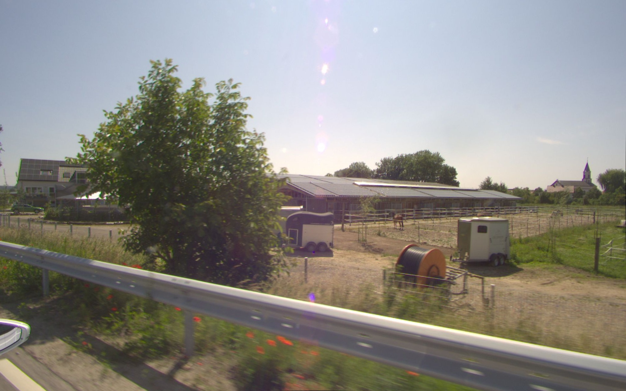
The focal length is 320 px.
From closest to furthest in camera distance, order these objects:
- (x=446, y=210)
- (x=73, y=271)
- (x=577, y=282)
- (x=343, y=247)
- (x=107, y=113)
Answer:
1. (x=73, y=271)
2. (x=107, y=113)
3. (x=577, y=282)
4. (x=343, y=247)
5. (x=446, y=210)

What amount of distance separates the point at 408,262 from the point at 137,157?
8256mm

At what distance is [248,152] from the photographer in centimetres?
681

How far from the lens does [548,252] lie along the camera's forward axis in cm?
2214

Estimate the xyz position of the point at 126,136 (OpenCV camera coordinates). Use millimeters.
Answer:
(-3829, -1282, 6567)

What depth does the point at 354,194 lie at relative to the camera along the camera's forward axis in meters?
45.7

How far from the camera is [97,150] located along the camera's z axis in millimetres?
6454

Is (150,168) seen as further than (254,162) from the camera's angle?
No

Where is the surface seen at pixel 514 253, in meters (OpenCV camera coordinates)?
(12.72, 3.14, 20.25)

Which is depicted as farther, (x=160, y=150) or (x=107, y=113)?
(x=107, y=113)

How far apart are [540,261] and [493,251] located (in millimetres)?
4791

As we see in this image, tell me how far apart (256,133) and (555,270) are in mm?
19578

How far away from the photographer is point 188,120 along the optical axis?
6.96 metres

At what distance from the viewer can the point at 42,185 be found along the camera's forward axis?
66.7 metres

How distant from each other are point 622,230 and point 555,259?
24.4 m

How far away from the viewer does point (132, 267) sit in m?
8.54

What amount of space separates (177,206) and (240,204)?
1.55 m

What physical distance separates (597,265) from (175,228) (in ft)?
77.3

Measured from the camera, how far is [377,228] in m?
36.7

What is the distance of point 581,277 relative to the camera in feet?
55.9

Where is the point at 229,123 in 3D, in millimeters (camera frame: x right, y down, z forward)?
(-2046, -1814, 7769)

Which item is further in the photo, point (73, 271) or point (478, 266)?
point (478, 266)

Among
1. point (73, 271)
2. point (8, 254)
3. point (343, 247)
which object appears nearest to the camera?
point (73, 271)
